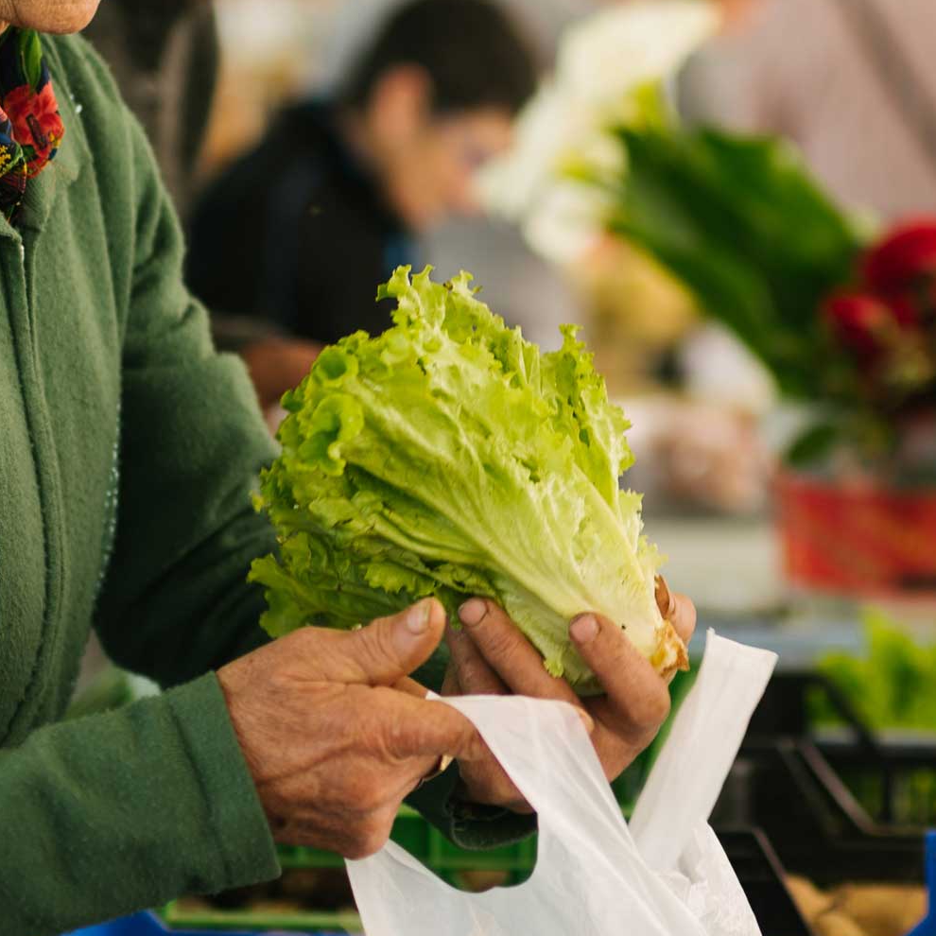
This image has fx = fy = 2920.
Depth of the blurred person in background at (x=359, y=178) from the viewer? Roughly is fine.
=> 279 centimeters
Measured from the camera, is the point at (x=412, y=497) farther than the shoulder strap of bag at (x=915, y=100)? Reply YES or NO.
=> NO
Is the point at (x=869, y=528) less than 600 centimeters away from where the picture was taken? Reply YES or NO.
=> YES
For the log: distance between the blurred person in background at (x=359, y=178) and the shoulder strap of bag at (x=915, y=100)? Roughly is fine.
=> 82 centimeters
